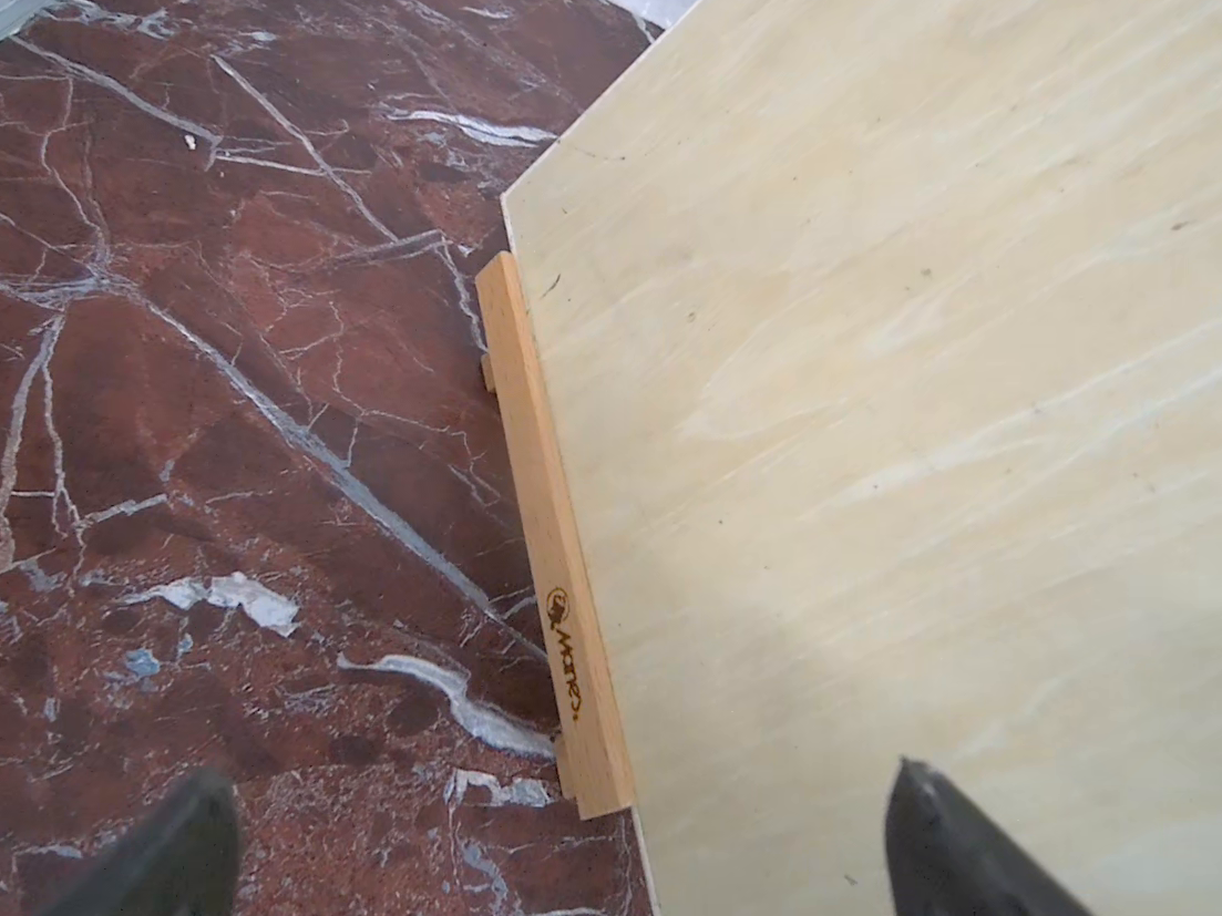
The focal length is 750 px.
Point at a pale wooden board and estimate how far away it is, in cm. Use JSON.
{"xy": [594, 745], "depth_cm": 22.5}
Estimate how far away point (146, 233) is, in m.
0.322
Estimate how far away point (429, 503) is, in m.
0.300
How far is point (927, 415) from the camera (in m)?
0.183
